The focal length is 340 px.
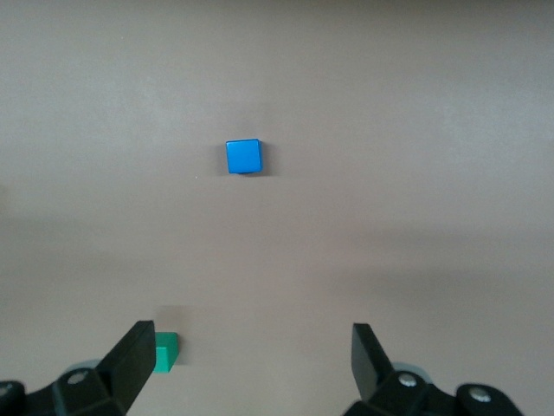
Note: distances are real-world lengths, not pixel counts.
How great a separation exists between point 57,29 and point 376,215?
1.971 ft

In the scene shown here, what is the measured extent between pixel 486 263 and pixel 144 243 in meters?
0.60

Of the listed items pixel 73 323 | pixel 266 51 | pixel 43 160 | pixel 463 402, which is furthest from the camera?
pixel 73 323

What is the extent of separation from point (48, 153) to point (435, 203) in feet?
2.18

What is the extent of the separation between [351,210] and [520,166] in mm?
289

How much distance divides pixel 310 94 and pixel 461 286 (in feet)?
1.40

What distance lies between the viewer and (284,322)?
1.993ft

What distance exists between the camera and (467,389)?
97 mm

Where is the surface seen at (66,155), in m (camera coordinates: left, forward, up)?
(0.362, 0.565, 0.091)

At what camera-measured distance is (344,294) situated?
0.60 metres

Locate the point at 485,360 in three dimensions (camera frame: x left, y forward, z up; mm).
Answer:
(-380, 612, -279)

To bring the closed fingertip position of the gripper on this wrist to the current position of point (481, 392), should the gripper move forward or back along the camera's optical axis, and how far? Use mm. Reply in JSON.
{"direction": "back", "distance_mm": 69}

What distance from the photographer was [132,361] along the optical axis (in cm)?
12.7

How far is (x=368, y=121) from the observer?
545mm

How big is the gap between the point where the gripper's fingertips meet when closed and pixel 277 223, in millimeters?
415

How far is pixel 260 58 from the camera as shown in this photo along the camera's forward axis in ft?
1.75

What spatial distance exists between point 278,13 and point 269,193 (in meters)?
0.28

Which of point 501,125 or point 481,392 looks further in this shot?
point 501,125

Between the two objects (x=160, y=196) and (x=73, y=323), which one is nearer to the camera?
(x=160, y=196)

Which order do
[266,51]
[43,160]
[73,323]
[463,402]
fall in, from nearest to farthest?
1. [463,402]
2. [266,51]
3. [43,160]
4. [73,323]

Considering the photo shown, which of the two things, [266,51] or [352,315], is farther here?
[352,315]

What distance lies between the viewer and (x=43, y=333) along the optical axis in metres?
0.62

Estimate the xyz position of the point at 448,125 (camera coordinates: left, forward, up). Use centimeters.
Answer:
(-27.7, 54.3, 13.7)

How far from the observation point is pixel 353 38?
0.52 m

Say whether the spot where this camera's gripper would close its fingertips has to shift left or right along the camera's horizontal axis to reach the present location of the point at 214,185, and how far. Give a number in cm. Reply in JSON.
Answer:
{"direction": "left", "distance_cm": 9.9}

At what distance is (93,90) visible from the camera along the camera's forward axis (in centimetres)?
54.6

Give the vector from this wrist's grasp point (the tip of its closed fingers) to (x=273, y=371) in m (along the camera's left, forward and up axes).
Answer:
(0.001, 0.461, -0.244)
